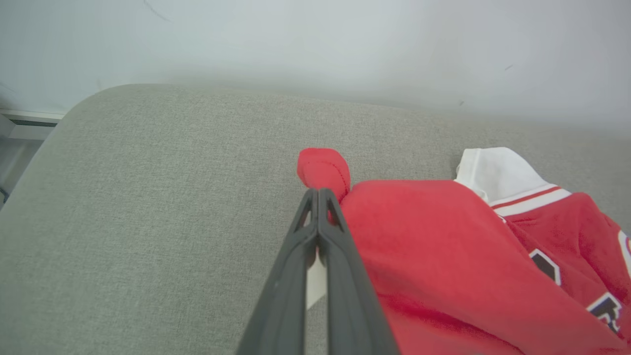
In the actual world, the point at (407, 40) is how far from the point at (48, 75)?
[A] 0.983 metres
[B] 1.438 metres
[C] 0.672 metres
C
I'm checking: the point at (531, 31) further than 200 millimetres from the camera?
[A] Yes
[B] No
A
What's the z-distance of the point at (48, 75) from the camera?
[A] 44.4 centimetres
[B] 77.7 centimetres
A
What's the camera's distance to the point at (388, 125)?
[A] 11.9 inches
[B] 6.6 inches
A
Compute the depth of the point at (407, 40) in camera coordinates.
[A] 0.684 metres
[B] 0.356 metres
B
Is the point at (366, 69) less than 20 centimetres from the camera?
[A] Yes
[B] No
B
